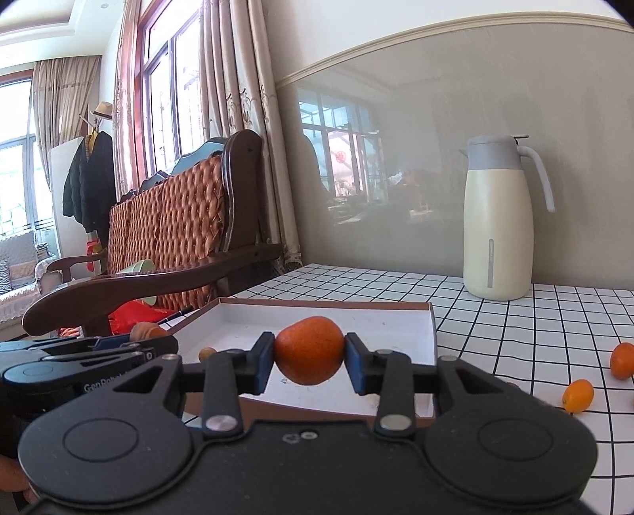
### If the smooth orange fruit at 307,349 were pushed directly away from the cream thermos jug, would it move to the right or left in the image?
left

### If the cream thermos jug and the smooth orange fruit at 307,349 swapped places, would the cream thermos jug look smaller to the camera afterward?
no

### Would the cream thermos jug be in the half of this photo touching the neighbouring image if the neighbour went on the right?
yes

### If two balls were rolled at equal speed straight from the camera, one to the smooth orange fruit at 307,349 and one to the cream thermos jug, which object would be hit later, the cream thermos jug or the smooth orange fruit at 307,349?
the cream thermos jug

